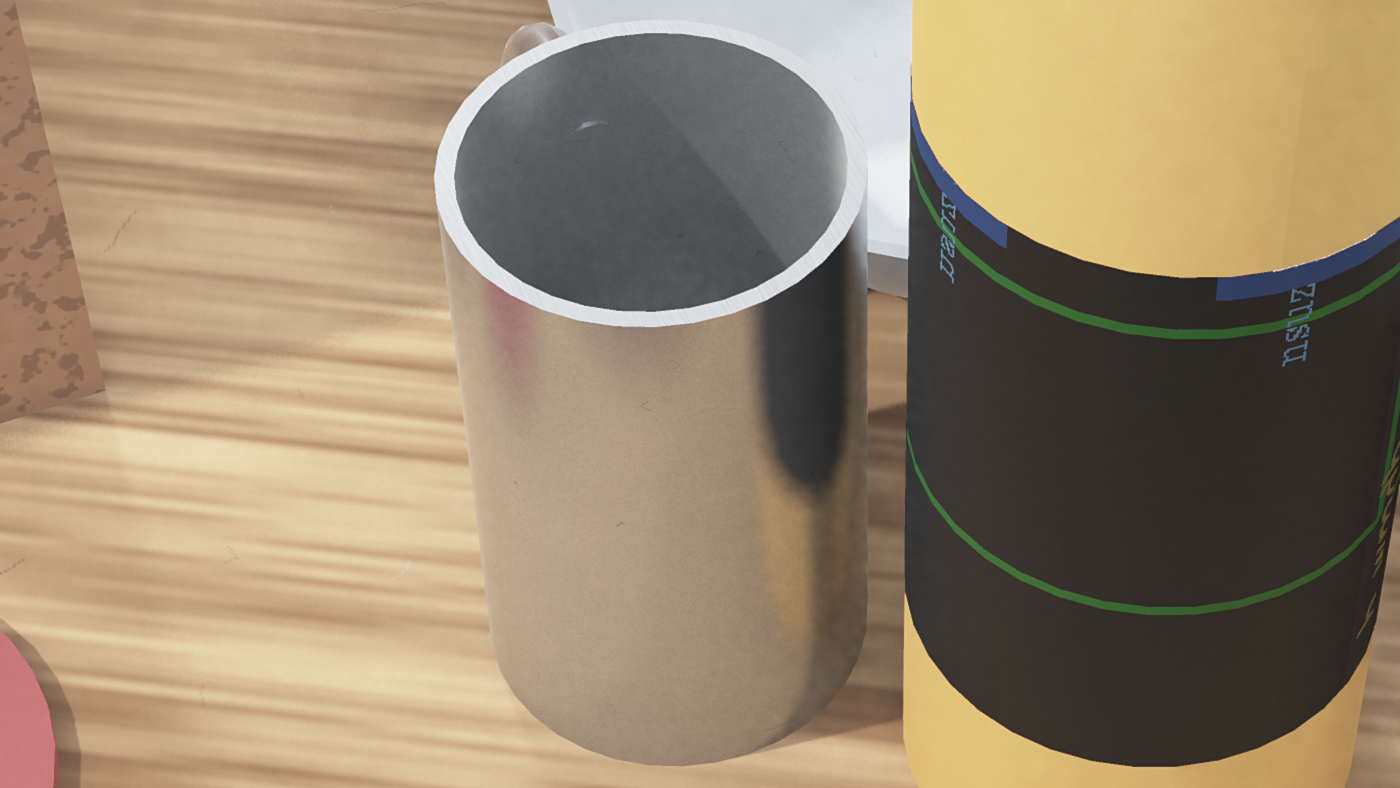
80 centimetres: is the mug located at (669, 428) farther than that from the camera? no
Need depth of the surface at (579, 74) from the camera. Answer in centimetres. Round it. 58
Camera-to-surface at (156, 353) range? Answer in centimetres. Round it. 68
